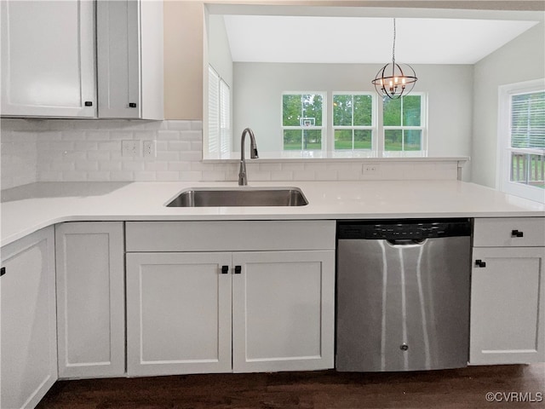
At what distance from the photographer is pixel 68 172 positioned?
294 centimetres

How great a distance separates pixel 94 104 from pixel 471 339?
6.77 feet

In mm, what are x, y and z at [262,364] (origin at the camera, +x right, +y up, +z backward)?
(-42, -683, -2164)

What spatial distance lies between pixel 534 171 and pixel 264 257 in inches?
243

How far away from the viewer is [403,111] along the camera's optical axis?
8906 mm

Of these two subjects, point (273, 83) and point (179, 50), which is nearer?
point (179, 50)

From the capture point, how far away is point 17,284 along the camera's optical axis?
1.73 m

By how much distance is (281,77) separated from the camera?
8.61 meters

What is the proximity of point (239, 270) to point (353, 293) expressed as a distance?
49cm

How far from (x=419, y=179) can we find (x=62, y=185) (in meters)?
2.11

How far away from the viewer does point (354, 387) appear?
7.31 ft

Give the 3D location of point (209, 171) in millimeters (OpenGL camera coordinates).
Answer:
(-379, 196, -3027)

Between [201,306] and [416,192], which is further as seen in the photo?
[416,192]

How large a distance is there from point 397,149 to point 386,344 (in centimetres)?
722

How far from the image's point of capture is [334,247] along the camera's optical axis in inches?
83.7

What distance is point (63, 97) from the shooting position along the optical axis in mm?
2287

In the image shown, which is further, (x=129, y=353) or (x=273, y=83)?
(x=273, y=83)

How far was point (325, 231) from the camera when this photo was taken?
2113 millimetres

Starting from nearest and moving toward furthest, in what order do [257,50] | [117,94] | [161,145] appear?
[117,94]
[161,145]
[257,50]

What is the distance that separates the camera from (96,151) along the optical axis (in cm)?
294

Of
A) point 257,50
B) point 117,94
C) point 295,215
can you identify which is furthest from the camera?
point 257,50

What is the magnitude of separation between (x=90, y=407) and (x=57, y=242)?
688mm

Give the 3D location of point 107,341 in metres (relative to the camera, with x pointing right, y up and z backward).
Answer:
(-0.68, -0.57, -2.10)
